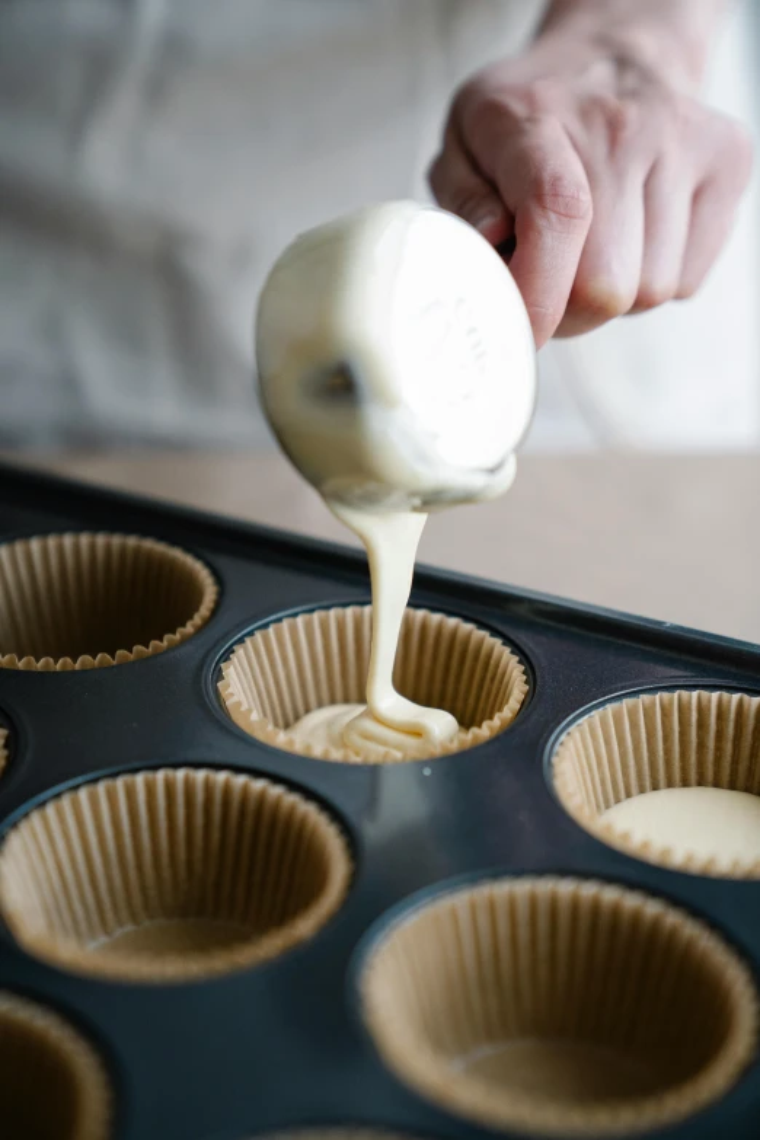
How far from the camera would you say the brown paper liner at (344, 664) is?
(A) 24.7 cm
(B) 48.3 cm
(B) 48.3 cm
Length of the brown paper liner at (344, 664)?
(A) 6.8 cm
(B) 9.8 cm
(C) 14.1 cm
(A) 6.8 cm
